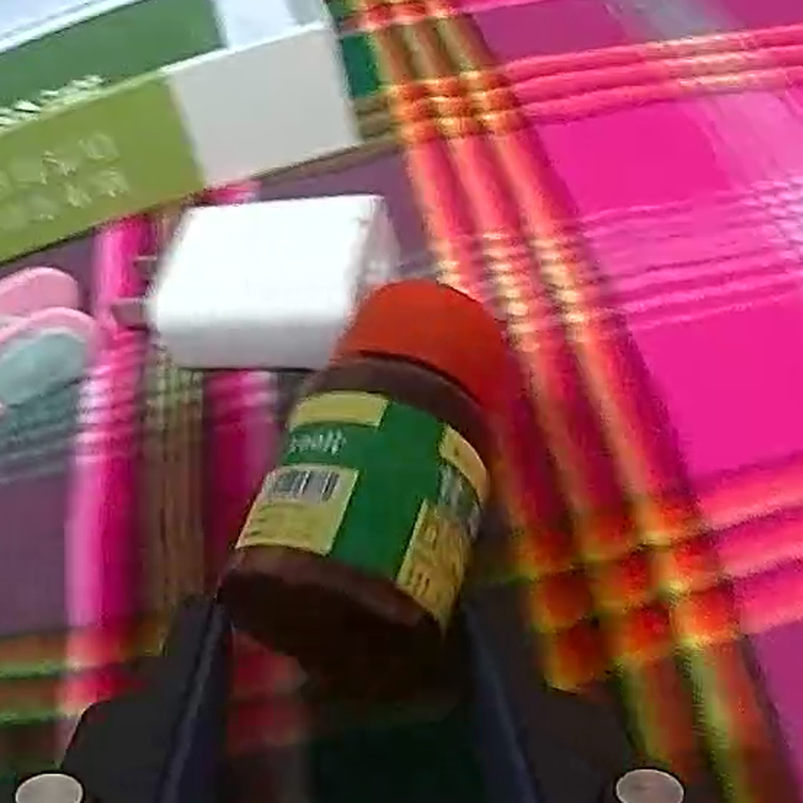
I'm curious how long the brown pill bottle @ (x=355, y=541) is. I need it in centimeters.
6.3

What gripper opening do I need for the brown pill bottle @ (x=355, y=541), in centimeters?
2.9

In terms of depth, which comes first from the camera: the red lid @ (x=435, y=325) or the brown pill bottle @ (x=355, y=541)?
brown pill bottle

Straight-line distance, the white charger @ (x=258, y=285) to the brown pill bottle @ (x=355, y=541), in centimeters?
6.5

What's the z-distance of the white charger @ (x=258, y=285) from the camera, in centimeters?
15.8

